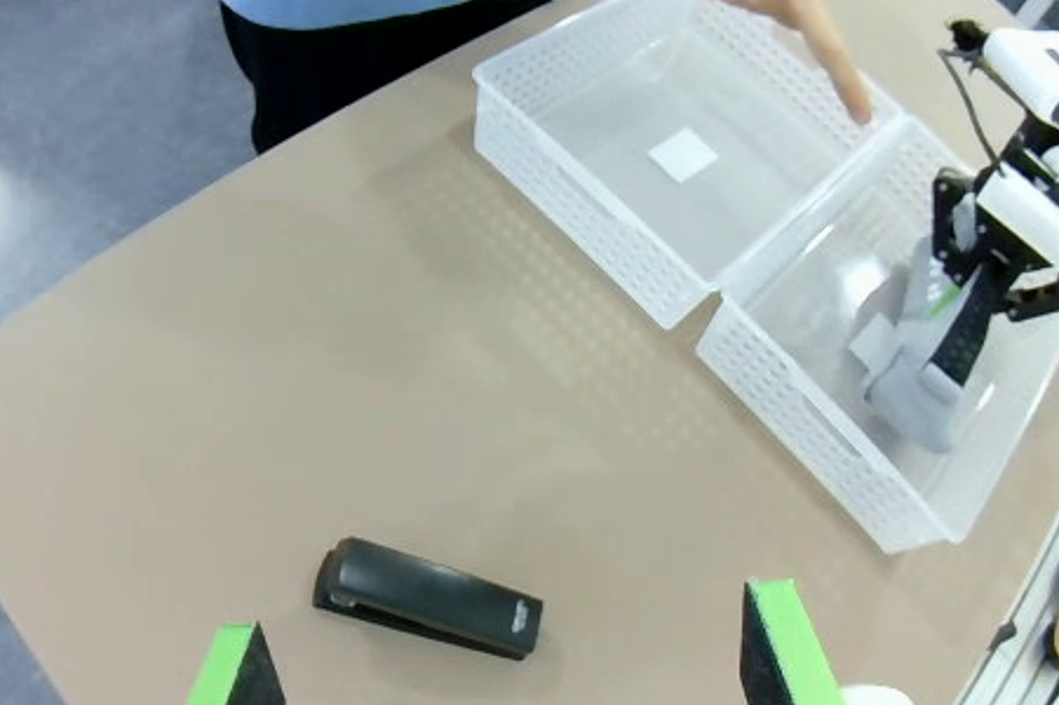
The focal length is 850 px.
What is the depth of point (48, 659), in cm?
41.6
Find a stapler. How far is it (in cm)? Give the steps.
Location: (426, 598)
Opposite edges: (321, 569), (538, 628)
Span in pixels = sqrt((538 - 321)^2 + (628 - 569)^2) = 225 px
Physical span: about 11.6 cm
Distance from the camera = focal length * physical span / span in pixels = 850 * 11.6 / 225 = 43.8 cm
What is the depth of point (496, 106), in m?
0.534
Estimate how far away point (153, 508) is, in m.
0.461
